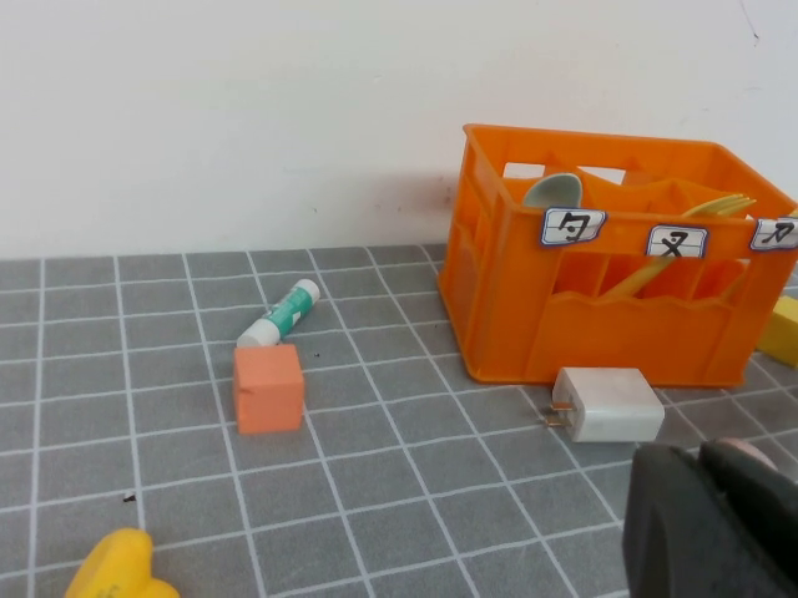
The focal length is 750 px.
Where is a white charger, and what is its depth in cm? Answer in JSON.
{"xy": [607, 405], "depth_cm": 46.1}
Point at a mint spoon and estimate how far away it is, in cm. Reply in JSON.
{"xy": [554, 189], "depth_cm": 44.8}
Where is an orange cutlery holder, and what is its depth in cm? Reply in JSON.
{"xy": [600, 330], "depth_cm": 49.5}
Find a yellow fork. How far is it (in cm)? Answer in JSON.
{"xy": [717, 206], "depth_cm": 46.2}
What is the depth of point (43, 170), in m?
0.56
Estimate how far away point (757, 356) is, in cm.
56.7
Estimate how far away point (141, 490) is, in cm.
40.4
